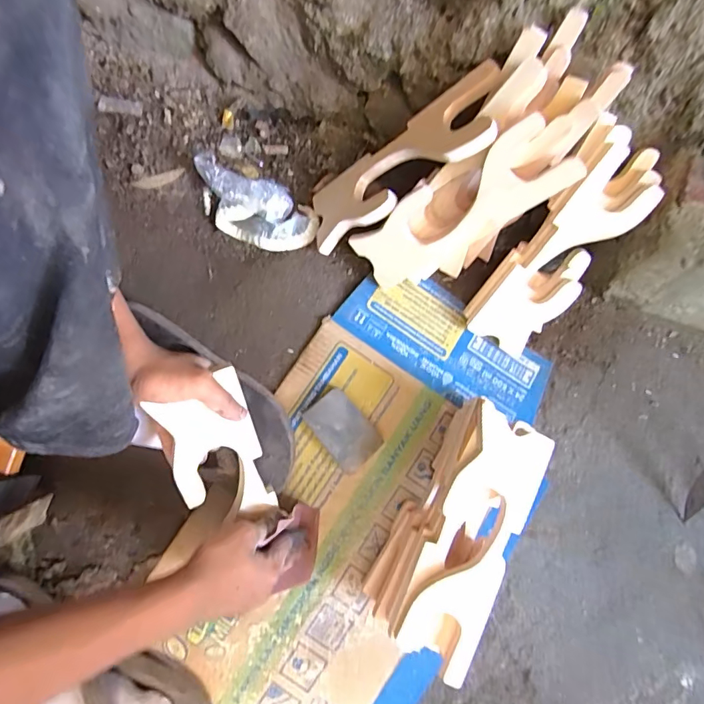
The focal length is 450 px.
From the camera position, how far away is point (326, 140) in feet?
1.768

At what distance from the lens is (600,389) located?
1.806 ft

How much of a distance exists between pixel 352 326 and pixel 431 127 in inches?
8.53

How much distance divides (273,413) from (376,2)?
1.350 ft

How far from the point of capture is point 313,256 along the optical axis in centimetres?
52.9

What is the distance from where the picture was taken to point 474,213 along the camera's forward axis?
1.461ft

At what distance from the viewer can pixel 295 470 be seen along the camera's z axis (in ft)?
1.627

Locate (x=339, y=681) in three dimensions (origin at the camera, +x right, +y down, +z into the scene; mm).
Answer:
(-13, 344, 478)

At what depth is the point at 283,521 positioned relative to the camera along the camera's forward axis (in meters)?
0.423

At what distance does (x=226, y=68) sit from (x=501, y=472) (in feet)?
1.726

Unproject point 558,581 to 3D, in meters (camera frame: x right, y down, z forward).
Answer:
(0.228, 0.253, 0.508)

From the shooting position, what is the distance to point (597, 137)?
433 millimetres

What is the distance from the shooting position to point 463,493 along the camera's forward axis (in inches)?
16.43

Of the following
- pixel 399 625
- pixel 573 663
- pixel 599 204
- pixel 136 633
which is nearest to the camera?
pixel 136 633

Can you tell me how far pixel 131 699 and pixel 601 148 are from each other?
2.265 ft

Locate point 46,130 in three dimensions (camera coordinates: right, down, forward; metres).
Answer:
(-0.083, -0.060, 0.121)

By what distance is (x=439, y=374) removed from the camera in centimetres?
51.9

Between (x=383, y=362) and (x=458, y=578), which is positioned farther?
(x=383, y=362)

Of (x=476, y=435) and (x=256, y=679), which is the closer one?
(x=476, y=435)

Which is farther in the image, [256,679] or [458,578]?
[256,679]

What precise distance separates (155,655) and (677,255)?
2.180 ft

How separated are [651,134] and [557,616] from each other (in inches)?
20.02

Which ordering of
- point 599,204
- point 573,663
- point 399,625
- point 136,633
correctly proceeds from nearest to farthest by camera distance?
1. point 136,633
2. point 399,625
3. point 599,204
4. point 573,663
